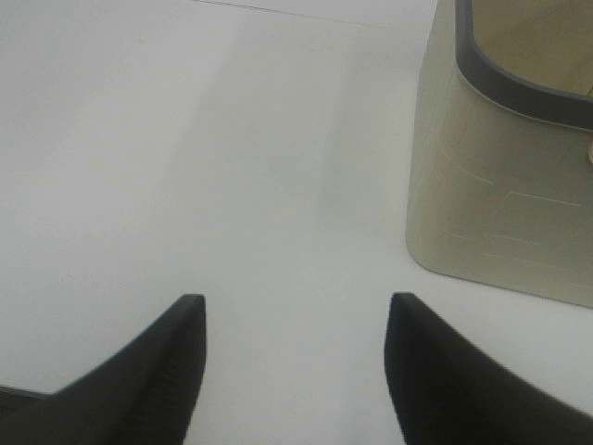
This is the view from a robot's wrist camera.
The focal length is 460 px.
what's the forward distance to the beige bin at pixel (500,186) from the fingertips along the gripper's pointing direction
(Unit: centimetres)
19.7
Say whether the beige bin at pixel (500,186) is left of the gripper. Return a boolean.
false
